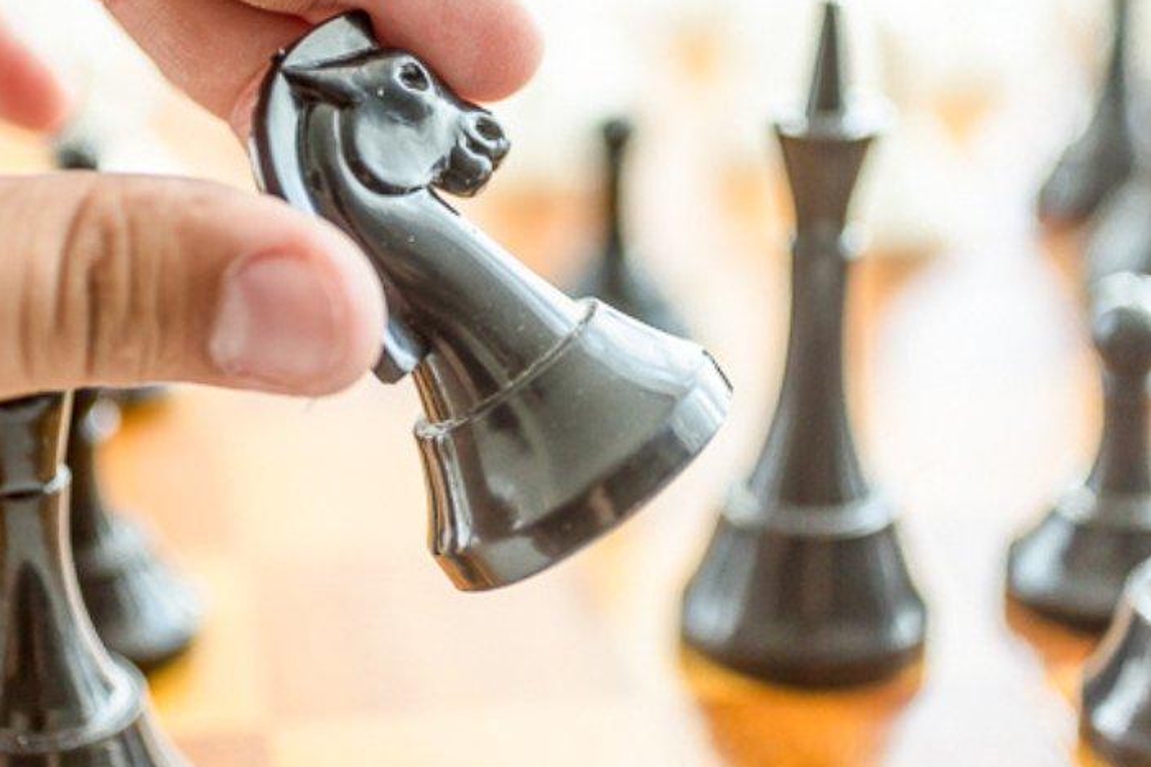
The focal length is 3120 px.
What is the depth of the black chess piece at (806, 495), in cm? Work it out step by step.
Opposite edges: (837, 2), (708, 659)
Actual size: about 7.4 cm
Apparent size = sqrt((837 - 708)^2 + (659 - 2)^2) = 670 px
Depth = focal length * actual size / apparent size = 3120 * 7.4 / 670 = 34.5 cm
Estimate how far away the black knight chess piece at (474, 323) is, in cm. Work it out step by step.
Opposite edges: (267, 70), (655, 498)
Actual size: about 5.0 cm
Apparent size = sqrt((655 - 267)^2 + (498 - 70)^2) = 578 px
Depth = focal length * actual size / apparent size = 3120 * 5.0 / 578 = 27.0 cm
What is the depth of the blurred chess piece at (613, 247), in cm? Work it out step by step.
Opposite edges: (612, 116), (670, 334)
Actual size: about 3.1 cm
Apparent size = sqrt((670 - 612)^2 + (334 - 116)^2) = 226 px
Depth = focal length * actual size / apparent size = 3120 * 3.1 / 226 = 42.8 cm
